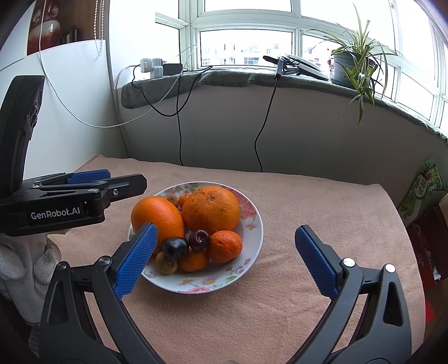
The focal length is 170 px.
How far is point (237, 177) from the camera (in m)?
0.343
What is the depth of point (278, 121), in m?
0.409
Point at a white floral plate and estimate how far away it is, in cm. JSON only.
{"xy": [215, 277], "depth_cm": 16.4}
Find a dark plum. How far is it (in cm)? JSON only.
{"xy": [199, 238], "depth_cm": 16.7}
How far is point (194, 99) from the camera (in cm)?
42.2
